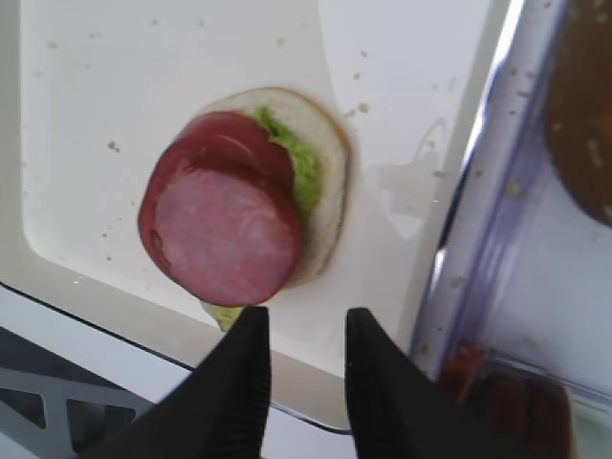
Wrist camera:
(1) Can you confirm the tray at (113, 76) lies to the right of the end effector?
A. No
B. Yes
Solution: A.
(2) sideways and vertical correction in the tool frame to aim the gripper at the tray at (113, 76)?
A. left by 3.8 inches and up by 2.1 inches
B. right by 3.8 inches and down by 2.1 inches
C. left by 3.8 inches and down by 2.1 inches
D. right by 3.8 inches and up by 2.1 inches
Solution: A.
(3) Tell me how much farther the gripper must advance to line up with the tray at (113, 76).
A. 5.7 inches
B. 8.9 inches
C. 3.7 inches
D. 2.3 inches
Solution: A.
